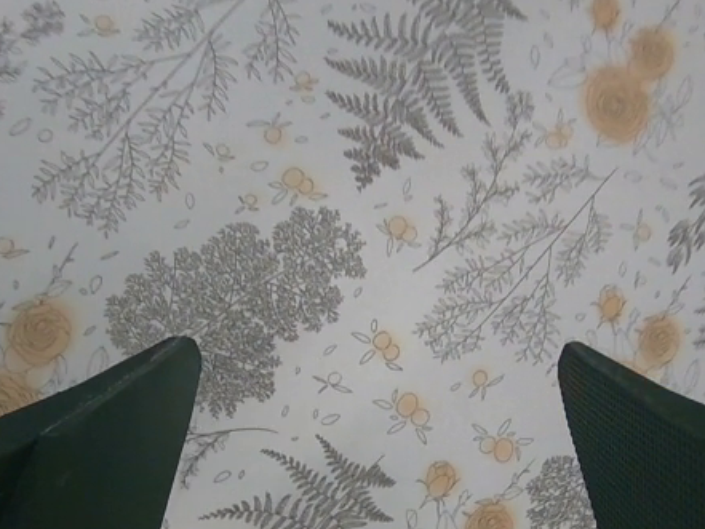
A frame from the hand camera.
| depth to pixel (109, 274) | 31 cm |
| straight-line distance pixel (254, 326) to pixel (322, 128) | 11 cm |
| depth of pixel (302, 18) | 33 cm |
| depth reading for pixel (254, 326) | 32 cm |
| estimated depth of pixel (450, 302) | 34 cm |
